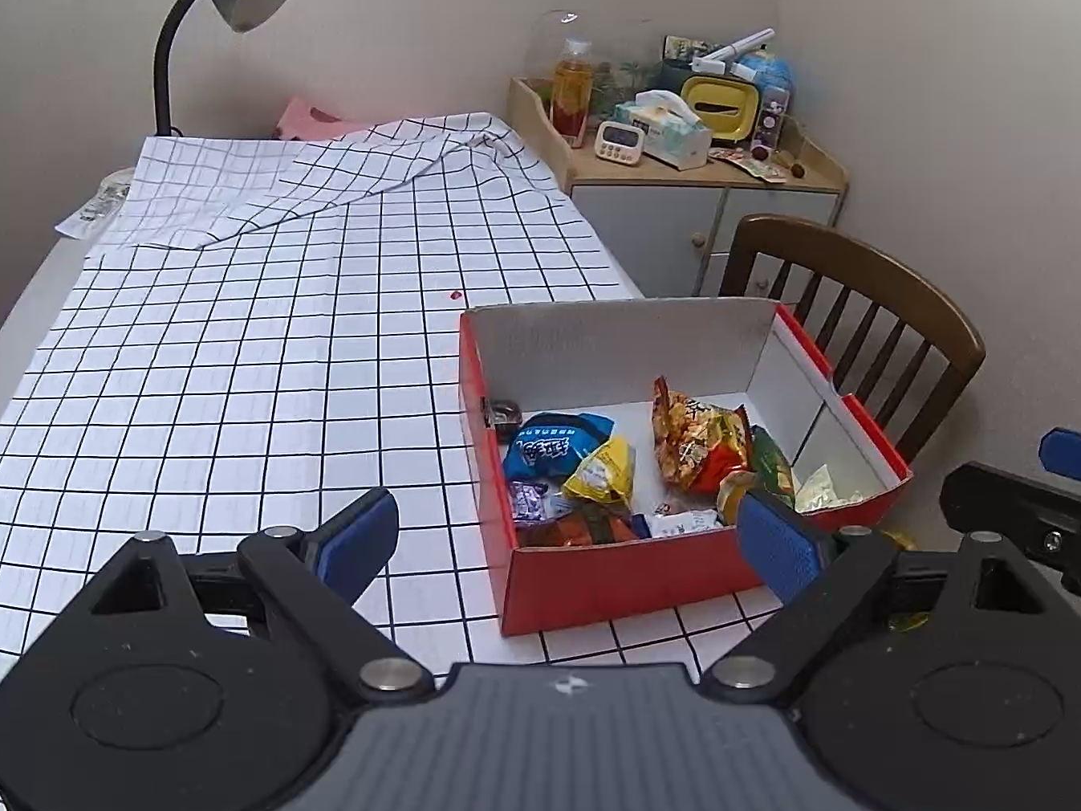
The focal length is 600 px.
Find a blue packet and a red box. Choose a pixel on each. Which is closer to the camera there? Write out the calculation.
Blue packet: at (547, 453), depth ≈ 42.6 cm
Red box: at (623, 581), depth ≈ 32.8 cm
Depths: 32.8 < 42.6
Answer: red box
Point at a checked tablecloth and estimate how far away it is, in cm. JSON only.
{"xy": [254, 381], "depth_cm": 49.1}
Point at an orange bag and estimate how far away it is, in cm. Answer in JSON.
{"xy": [692, 449], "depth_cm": 42.5}
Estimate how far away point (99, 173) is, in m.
0.848
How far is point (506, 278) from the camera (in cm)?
68.0
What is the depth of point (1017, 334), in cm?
76.7
